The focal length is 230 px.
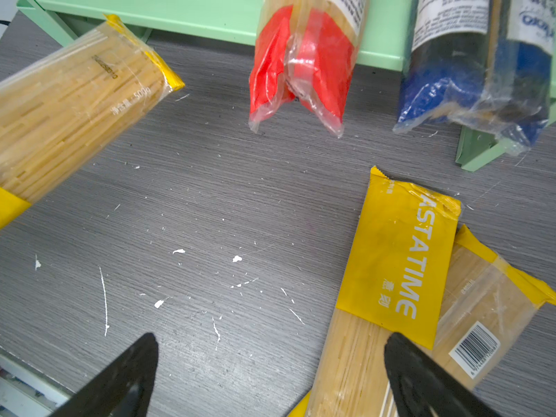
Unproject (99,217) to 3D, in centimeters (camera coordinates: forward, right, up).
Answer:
(31.4, -24.4, -1.1)

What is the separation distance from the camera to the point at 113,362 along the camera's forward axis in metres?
0.073

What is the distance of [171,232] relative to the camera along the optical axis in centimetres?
29.4

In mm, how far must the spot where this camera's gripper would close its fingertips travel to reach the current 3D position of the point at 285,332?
171

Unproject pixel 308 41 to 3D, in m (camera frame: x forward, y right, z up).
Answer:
(0.128, 0.016, 0.085)

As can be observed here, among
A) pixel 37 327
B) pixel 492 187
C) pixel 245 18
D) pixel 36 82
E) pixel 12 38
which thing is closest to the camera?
pixel 36 82

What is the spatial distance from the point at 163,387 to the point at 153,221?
179 mm

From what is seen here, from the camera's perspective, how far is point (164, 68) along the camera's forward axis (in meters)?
0.185

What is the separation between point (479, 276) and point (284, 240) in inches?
7.34

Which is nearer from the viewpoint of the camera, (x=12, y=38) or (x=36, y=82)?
(x=36, y=82)

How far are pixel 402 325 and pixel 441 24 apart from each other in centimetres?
20.0

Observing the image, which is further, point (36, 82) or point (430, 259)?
point (430, 259)

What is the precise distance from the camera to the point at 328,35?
133 millimetres

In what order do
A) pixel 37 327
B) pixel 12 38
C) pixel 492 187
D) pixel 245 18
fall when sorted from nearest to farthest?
pixel 245 18
pixel 492 187
pixel 37 327
pixel 12 38

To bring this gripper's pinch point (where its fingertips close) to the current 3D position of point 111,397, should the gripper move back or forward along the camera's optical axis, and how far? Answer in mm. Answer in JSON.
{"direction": "back", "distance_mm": 29}

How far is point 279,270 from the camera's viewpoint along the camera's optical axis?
0.266 meters

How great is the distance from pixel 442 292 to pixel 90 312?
389mm

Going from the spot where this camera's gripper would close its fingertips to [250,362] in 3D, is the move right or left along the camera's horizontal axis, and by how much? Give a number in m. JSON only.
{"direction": "left", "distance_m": 0.027}

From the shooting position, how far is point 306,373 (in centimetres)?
23.7

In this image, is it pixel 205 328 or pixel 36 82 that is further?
pixel 205 328

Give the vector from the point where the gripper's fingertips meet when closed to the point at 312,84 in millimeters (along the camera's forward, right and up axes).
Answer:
(41, 23, 118)

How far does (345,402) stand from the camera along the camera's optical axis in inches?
7.36

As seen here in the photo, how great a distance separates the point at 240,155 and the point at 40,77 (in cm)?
19.0

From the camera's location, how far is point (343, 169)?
0.286m

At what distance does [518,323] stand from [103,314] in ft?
1.407

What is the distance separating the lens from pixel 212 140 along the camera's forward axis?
32.0cm

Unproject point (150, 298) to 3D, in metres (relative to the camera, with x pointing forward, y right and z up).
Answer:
(0.277, -0.152, -0.101)
